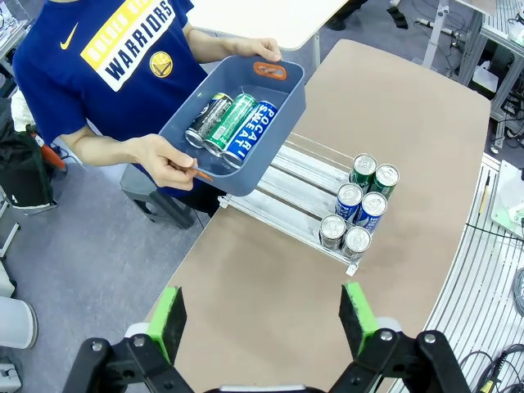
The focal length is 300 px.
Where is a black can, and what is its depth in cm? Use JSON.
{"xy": [217, 106], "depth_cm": 56.9}
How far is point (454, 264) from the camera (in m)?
0.723
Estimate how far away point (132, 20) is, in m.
0.499
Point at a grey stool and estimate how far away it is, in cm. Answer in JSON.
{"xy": [137, 186], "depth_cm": 140.6}
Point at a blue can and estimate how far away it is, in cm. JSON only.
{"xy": [248, 134], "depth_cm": 54.1}
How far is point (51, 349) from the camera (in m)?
1.485
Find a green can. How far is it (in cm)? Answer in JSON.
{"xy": [219, 138], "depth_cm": 54.3}
